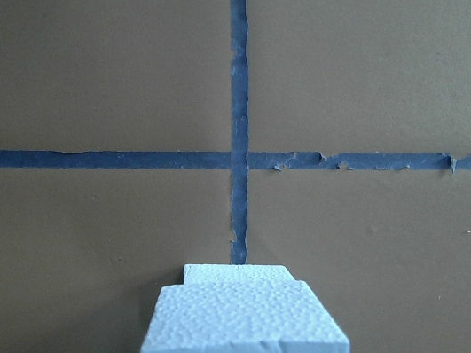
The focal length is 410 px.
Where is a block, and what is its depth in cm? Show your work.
Location: (258, 341)
Edges: (147, 333), (343, 333)
Size in the image = 343 - 147 = 196 px
Physical size ≈ 6.2 cm
Depth = focal length · physical size / size in the image = 410 · 6.2 / 196 = 13.0 cm
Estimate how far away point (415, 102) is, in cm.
24.1
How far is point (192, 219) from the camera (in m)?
0.239
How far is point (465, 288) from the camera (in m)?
0.252
